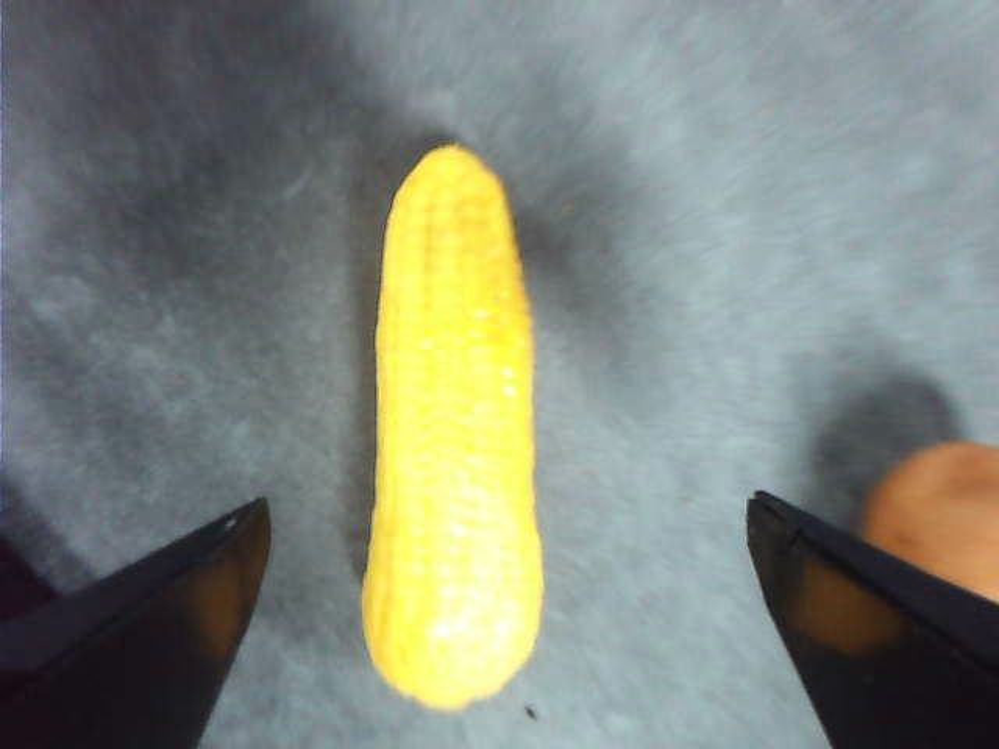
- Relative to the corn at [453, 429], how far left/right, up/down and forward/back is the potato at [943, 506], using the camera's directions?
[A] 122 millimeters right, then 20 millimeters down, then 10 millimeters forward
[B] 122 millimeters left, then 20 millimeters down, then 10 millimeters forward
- A
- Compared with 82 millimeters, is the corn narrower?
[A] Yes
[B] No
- A
